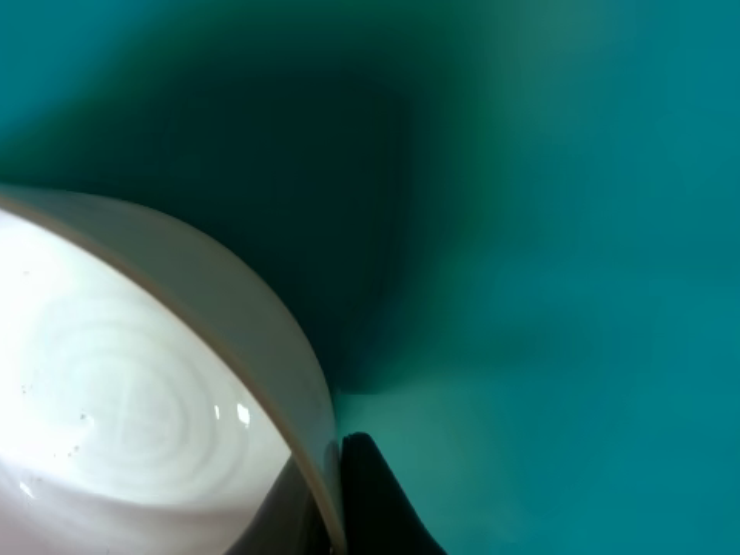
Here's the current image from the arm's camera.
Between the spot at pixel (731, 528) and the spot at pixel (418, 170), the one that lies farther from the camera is the spot at pixel (731, 528).
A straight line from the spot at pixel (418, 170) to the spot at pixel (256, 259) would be 37 mm long.
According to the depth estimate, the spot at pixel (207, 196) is 97 mm from the camera.
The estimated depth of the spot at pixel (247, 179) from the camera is 95 mm.
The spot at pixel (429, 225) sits 97 mm from the camera.
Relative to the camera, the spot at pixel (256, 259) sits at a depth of 101 mm.
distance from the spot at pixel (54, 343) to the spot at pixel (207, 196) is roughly 49 mm
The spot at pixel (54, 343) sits 105 mm from the camera.
